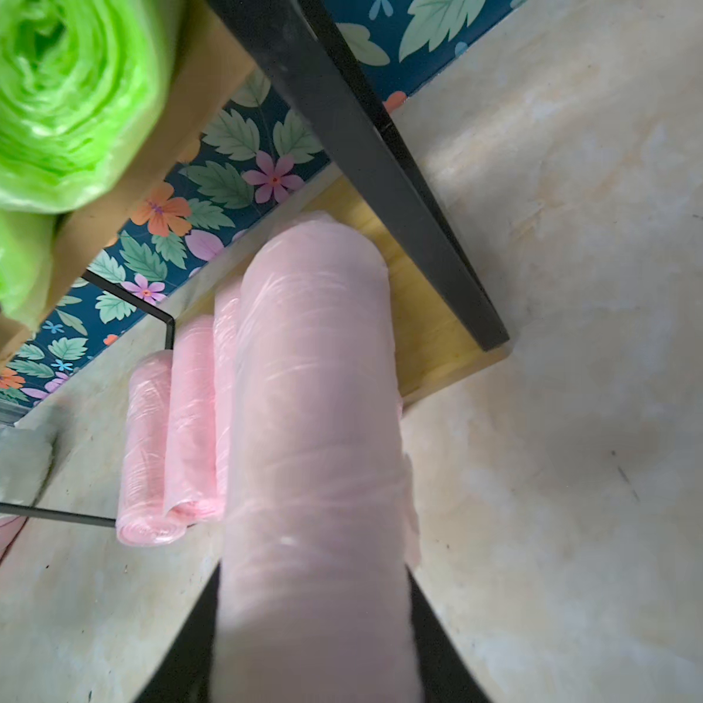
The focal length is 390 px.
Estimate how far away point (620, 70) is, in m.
0.213
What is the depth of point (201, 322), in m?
0.297
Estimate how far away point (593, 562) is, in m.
0.145
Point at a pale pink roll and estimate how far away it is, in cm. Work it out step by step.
Pixel: (143, 528)
Edge pixels: (138, 364), (151, 545)
Size in pixels = sqrt((151 - 138)^2 + (545 - 364)^2) = 181 px
Actual size: about 13.2 cm
Depth = focal length * actual size / size in pixels = 390 * 13.2 / 181 = 28.4 cm
